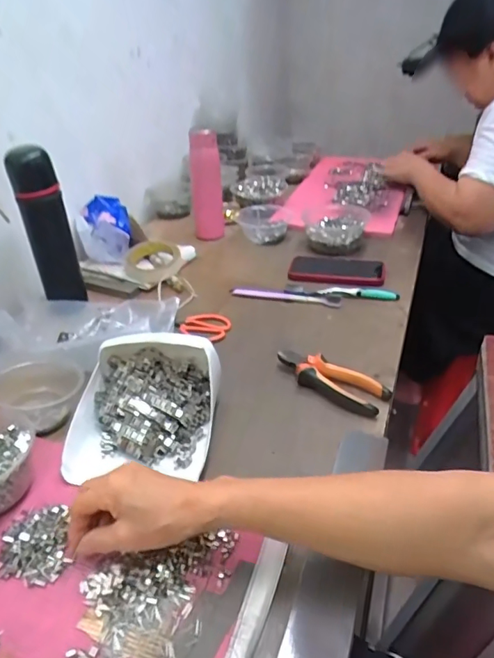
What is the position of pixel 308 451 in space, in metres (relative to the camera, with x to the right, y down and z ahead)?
(0.068, 0.135, 0.540)

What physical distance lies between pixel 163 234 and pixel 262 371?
0.582m

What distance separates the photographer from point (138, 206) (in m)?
1.135

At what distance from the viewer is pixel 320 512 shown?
36.9cm

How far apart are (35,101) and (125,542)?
2.557 ft

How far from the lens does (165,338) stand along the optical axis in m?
0.568

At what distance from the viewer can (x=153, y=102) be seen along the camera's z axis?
117.6 centimetres

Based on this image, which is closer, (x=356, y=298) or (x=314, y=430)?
(x=314, y=430)

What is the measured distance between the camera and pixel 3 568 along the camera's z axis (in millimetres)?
422

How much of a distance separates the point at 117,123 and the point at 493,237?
0.879 meters

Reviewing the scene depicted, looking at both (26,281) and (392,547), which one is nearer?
(392,547)

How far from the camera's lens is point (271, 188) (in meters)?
1.143

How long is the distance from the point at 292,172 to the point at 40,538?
1.215 meters

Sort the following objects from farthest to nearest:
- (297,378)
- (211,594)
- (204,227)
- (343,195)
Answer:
(343,195) > (204,227) > (297,378) > (211,594)

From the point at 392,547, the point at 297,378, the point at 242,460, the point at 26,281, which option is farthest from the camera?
the point at 26,281

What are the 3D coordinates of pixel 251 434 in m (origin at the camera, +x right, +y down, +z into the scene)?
(0.005, 0.121, 0.559)

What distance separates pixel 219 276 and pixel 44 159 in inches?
13.59

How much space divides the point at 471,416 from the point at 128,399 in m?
0.553

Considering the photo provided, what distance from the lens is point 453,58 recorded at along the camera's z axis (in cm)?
99.3

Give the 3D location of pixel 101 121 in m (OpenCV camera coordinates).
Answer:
(-0.320, -0.458, 1.074)

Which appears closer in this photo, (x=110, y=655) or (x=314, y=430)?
(x=110, y=655)

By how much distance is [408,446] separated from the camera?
57.70 inches

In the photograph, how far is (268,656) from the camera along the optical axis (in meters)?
0.364
